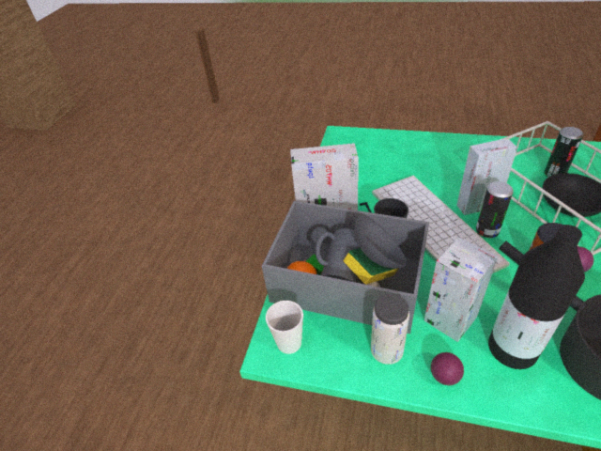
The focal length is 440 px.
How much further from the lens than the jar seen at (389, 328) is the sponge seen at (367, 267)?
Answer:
roughly 12.4 cm
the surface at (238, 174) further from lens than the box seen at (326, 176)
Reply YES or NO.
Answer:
YES
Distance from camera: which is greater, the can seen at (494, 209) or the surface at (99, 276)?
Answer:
the surface at (99, 276)
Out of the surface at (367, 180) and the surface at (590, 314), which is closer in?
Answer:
the surface at (590, 314)
